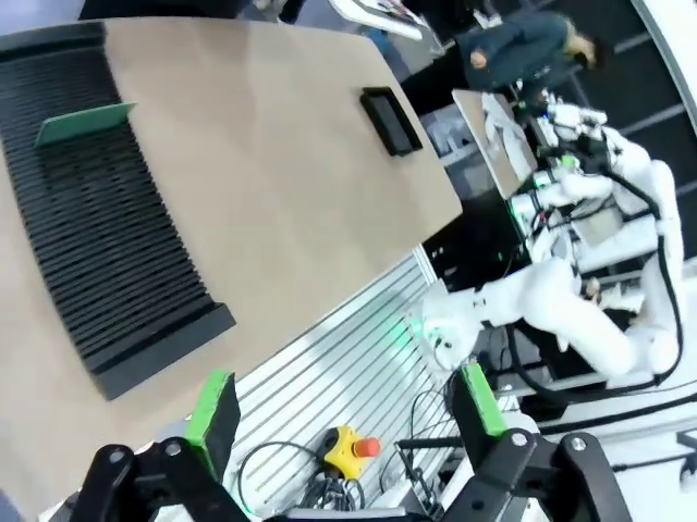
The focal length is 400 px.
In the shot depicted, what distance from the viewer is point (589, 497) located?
0.070m

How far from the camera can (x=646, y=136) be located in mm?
3461

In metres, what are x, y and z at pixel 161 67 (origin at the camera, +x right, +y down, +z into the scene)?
(-0.296, -0.316, 0.523)

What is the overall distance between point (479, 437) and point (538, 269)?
893 millimetres

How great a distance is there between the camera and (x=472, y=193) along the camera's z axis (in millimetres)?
2125

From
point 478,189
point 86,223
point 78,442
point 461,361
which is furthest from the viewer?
point 478,189

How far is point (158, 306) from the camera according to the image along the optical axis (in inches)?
16.28

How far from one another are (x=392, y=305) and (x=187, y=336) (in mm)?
655

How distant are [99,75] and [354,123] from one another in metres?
0.557

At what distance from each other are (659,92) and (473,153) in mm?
3365

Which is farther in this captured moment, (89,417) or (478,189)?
(478,189)

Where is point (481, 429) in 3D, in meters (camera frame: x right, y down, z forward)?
(0.040, 0.048, 0.107)

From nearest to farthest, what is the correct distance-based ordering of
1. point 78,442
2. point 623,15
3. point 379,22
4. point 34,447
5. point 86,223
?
point 34,447
point 78,442
point 86,223
point 379,22
point 623,15

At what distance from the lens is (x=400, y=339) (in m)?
0.974

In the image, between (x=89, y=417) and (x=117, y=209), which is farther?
(x=117, y=209)

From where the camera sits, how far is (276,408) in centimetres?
66.9

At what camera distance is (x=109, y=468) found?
0.084 meters

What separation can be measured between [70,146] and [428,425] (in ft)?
3.228

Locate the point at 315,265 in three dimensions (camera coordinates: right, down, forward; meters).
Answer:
(-0.053, -0.002, 0.640)

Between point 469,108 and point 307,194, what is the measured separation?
5.119 ft

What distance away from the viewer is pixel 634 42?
9.909 ft

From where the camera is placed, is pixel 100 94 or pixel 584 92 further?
pixel 584 92

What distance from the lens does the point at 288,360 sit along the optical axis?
721mm
